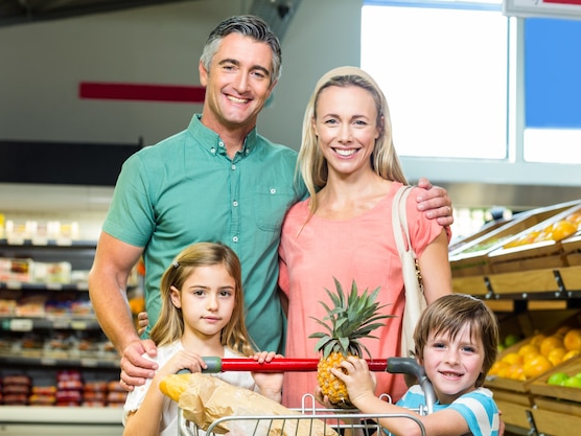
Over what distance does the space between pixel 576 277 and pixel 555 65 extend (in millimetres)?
7026

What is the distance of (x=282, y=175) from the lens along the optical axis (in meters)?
2.63

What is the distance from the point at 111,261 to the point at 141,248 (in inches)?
3.7

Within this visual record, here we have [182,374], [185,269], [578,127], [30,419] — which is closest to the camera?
[182,374]

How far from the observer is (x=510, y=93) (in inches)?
411

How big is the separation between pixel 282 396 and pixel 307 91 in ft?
25.0

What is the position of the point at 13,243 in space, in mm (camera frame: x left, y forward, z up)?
(2480, 8125, -224)

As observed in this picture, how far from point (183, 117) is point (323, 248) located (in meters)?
7.45

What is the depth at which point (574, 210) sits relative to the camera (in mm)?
4588

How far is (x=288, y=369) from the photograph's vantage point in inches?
76.9

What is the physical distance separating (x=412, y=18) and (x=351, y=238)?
8601 millimetres

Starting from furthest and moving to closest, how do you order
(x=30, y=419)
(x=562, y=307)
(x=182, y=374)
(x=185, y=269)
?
(x=30, y=419), (x=562, y=307), (x=185, y=269), (x=182, y=374)

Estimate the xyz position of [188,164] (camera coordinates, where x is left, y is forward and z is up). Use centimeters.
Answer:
(28, 252, 15)

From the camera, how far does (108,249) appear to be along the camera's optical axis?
2423mm

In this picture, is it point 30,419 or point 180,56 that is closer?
point 30,419

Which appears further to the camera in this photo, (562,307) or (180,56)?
(180,56)

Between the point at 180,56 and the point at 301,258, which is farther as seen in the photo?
the point at 180,56

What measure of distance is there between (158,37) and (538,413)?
23.3 ft

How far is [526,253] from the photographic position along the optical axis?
408 cm

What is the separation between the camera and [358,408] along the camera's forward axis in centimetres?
181

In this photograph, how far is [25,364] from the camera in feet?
28.1

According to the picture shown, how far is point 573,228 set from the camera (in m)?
4.02

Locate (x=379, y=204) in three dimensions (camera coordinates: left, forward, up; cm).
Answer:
(-24, 242, 4)
